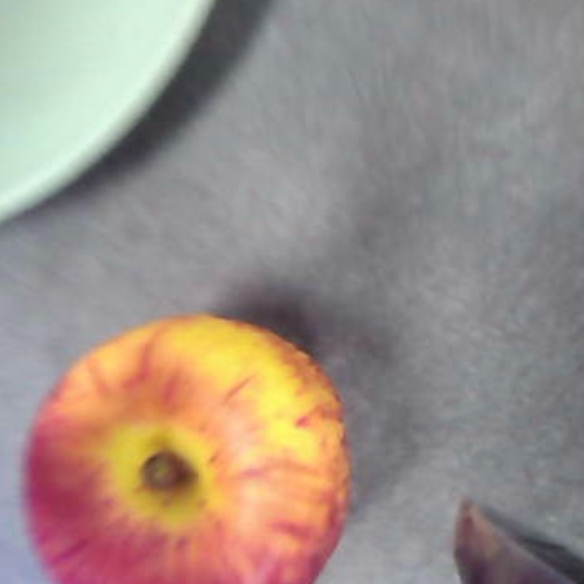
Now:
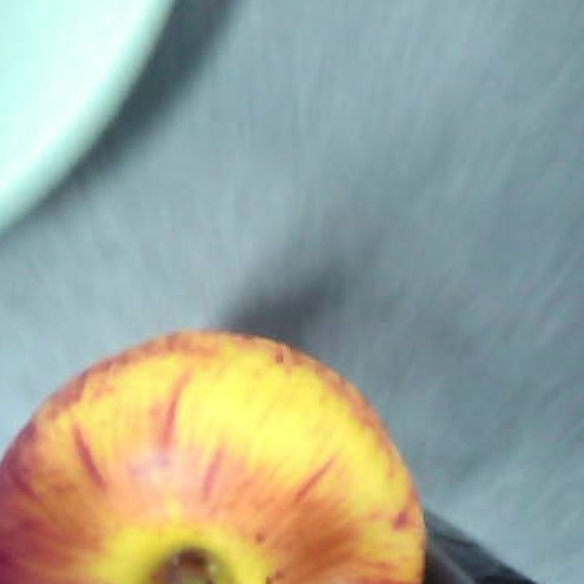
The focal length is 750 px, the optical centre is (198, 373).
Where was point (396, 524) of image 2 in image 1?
moved
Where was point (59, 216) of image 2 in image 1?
[92, 201]
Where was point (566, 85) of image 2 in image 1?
[534, 115]
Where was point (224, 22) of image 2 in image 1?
[247, 44]
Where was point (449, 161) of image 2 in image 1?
[433, 172]
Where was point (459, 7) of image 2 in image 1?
[447, 44]
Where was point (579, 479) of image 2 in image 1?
[534, 453]
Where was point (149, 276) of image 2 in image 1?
[168, 257]
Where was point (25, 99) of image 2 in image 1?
[72, 97]
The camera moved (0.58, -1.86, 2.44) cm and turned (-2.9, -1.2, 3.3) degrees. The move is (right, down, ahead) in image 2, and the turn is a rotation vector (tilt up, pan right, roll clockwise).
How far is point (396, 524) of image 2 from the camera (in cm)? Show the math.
Same point in image 1: it moved, so can't triangulate
Estimated depth ≈ 9.9 cm
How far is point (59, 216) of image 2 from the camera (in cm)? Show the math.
Same point in image 1: (92, 201)
Lens distortion: small
Corrected for the turn = (92, 201) rotated by (2.9, 1.2, -3.3) degrees = (96, 167)
Parallax in y = 167 − 216 = -49 px
Pixels from centre = 167 − 373 = -206 px
Depth = (focal length × move down − pixels from centre × move ahead) ÷ parallax = (750 × (-1.86) − (-206) × 2.44) ÷ (-49) = (-1395 − (-502.64)) ÷ (-49) = -892.36 ÷ (-49) = 18.2 cm
